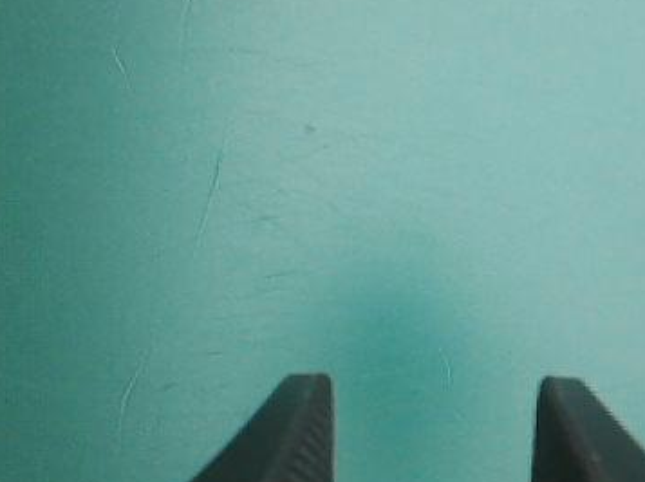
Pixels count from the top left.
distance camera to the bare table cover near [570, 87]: 13.5 inches
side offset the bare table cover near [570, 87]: 2.2 inches right
